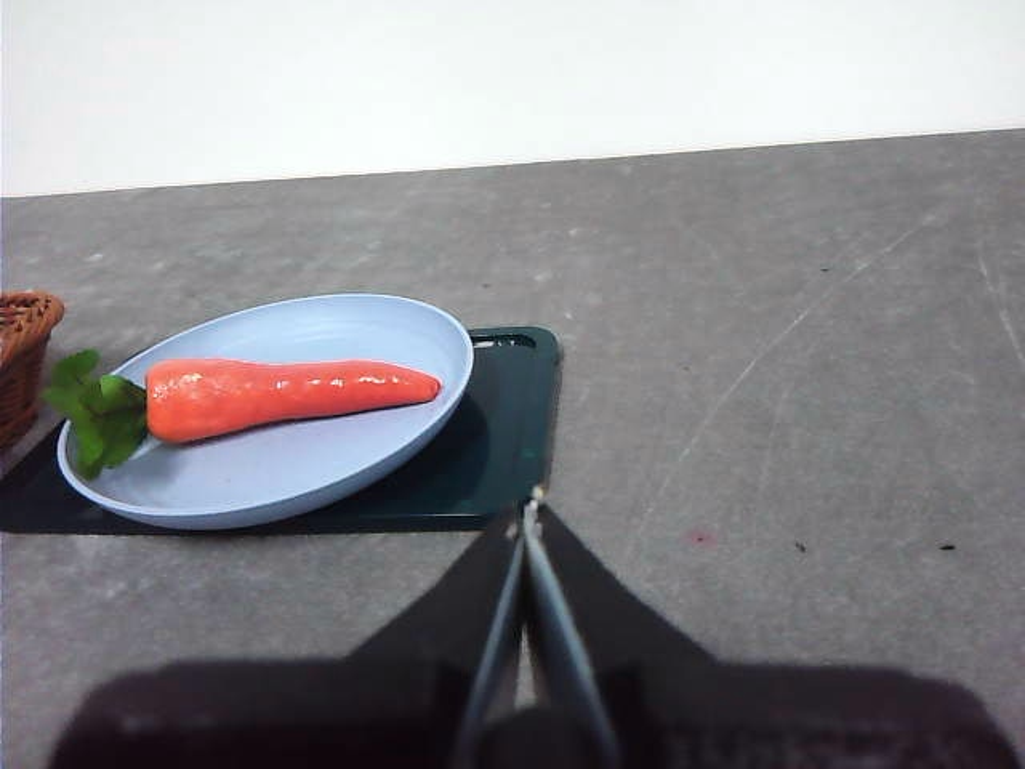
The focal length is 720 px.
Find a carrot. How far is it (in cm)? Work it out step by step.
Position in the image: (197, 396)
Edges: (148, 400), (426, 400)
Size in the image = 426 - 148 = 278 px
True size ≈ 12.7 cm
Depth = focal length * true size / size in the image = 720 * 12.7 / 278 = 32.9 cm
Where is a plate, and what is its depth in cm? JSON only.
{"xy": [290, 468], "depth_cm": 33.4}
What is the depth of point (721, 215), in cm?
55.6
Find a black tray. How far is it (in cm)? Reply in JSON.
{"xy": [482, 465], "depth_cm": 32.6}
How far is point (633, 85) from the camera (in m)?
0.670
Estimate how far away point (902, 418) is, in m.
0.330
